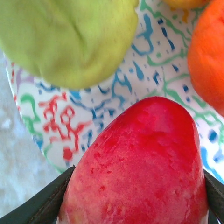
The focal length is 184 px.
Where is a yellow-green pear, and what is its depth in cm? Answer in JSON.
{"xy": [72, 38], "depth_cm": 6.4}
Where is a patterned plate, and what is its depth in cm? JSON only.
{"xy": [123, 98], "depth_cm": 10.9}
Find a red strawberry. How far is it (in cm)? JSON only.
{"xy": [141, 140], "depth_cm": 7.2}
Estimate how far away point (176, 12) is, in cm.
10.5
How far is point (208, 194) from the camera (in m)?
0.068
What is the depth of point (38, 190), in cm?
12.4
